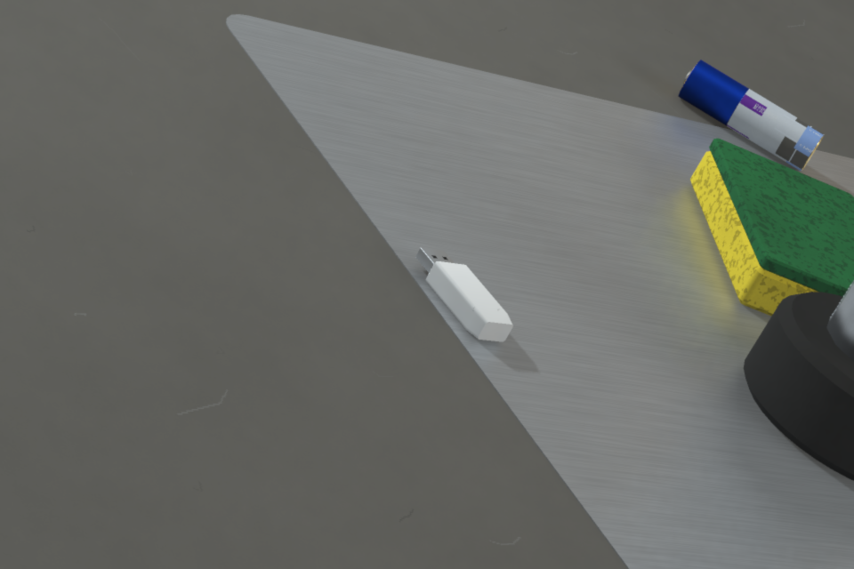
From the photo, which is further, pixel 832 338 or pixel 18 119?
pixel 832 338

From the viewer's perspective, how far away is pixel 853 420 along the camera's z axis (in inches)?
40.33

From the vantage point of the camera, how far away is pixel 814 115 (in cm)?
140.9

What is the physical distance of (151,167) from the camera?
0.983 m

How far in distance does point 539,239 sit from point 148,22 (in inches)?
7.06

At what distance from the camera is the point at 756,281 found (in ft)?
3.708

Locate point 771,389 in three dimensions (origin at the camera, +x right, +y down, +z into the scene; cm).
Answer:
(13.2, 4.0, 104.4)

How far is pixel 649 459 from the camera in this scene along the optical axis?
38.19 inches

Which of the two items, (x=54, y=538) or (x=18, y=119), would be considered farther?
(x=18, y=119)

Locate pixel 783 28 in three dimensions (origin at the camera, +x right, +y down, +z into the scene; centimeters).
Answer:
(19.8, -14.3, 151.9)

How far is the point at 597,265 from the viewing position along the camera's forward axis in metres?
1.099

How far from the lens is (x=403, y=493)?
0.866 m

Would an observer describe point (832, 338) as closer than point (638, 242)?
Yes

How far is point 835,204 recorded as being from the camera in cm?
122.2

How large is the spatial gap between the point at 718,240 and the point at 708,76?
6.34 inches

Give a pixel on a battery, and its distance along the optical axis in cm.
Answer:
(750, 115), 131.1 cm

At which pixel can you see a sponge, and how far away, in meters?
(775,227), 1.160 meters

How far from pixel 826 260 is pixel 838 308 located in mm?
102

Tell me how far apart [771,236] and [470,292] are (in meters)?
0.202
